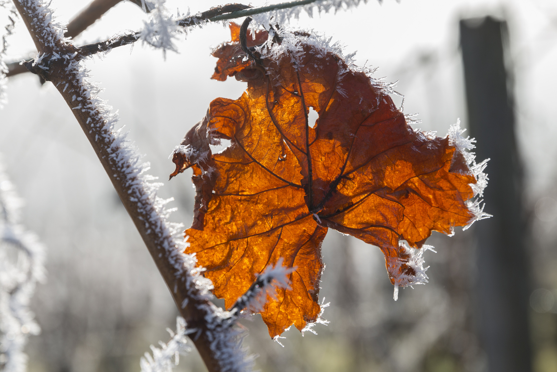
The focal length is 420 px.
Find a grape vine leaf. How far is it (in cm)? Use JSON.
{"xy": [313, 176], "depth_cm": 13.4}
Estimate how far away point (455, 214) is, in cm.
13.0
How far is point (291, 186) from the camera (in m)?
0.133
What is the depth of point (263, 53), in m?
0.125
